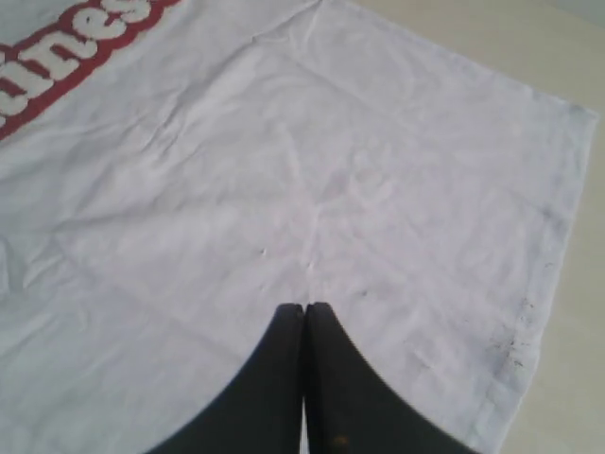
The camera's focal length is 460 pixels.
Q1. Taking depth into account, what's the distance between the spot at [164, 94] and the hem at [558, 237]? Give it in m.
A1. Best guess: 0.329 metres.

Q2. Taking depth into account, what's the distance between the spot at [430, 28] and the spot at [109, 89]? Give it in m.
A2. Best guess: 0.304 metres.

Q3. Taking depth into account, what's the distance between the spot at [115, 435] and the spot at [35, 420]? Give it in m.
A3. Best guess: 0.045 metres.

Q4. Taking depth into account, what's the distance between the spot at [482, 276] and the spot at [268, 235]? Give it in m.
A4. Best guess: 0.158 metres.

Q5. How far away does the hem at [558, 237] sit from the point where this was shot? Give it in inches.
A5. Maybe 14.4 inches.

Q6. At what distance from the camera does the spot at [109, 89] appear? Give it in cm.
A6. The camera is 36.4 centimetres from the spot at [109, 89].

